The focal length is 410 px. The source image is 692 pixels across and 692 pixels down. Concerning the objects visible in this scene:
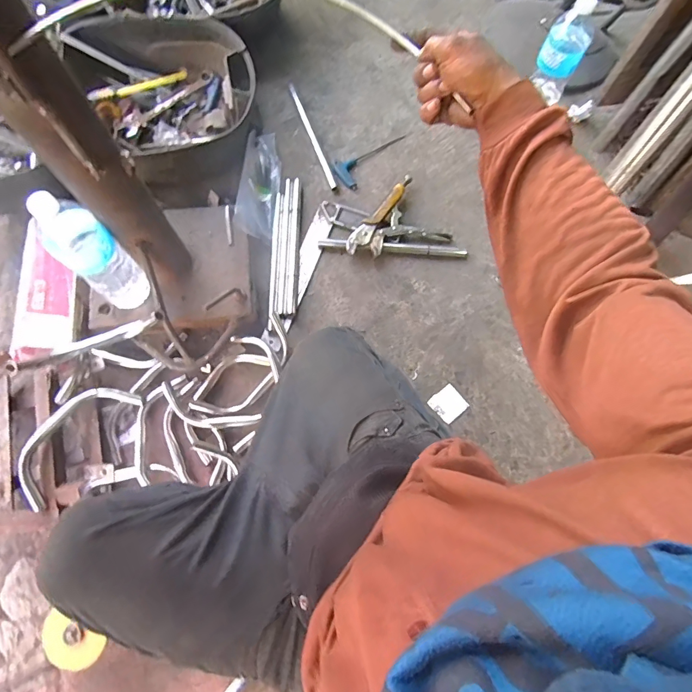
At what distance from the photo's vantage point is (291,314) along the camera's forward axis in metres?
0.814

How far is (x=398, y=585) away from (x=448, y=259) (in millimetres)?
694

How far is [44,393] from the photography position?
71.8 centimetres

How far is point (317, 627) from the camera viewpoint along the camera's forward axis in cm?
39.6

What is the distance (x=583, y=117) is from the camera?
945 mm

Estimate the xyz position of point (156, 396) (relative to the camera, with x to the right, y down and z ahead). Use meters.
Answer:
(-0.353, 0.095, 0.771)

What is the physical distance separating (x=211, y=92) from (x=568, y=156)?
87.3cm

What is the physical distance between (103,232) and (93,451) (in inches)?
15.09

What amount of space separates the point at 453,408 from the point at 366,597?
53.0 centimetres

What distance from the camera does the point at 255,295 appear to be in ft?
2.690

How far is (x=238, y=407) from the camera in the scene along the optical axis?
29.35 inches

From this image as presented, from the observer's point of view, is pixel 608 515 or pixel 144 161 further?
pixel 144 161

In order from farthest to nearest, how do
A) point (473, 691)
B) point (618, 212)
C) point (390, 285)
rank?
point (390, 285) > point (618, 212) > point (473, 691)

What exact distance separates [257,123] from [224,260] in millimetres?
356

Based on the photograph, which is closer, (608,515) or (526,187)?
(608,515)

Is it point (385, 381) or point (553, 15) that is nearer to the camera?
point (385, 381)

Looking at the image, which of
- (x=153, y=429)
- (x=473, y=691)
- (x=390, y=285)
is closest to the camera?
(x=473, y=691)

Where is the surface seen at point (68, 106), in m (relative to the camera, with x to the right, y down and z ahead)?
(-0.303, -0.261, 0.451)

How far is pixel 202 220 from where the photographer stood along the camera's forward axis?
82.2 cm

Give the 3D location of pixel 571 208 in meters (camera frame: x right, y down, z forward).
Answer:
(0.198, -0.121, 0.363)

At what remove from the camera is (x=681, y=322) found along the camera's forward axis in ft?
0.950

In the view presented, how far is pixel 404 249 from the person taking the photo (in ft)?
2.824

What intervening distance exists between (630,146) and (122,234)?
85.4 cm
